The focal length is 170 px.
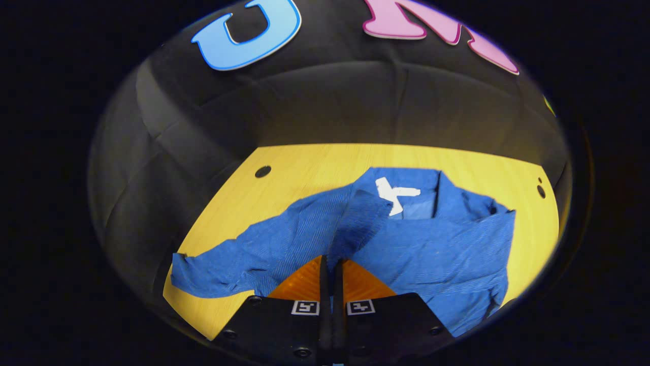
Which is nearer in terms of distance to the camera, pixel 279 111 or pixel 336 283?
pixel 336 283

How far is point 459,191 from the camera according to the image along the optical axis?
0.237 meters

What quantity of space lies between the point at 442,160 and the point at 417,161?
71 mm

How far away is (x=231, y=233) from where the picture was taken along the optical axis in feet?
1.063

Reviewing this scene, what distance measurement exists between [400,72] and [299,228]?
1.320 ft

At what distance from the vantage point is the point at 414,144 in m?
0.384

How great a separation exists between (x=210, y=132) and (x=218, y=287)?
2.088ft

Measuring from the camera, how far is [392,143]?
41.0 centimetres

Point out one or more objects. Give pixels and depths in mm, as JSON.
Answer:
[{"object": "table", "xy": [304, 162], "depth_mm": 447}, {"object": "white tag", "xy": [395, 194], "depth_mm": 291}, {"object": "blue garment", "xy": [431, 244], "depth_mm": 196}]

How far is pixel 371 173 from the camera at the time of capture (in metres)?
0.339

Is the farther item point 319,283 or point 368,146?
point 368,146

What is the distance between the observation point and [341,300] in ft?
0.211

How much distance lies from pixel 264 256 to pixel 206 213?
0.308 meters

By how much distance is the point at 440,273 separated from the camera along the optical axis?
0.154 m

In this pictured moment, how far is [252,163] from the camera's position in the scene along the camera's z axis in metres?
0.531

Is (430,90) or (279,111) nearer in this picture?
(430,90)

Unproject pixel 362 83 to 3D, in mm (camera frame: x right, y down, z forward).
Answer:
(79, -253, 277)

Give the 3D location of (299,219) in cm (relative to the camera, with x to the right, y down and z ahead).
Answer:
(-4.9, 7.0, 29.7)
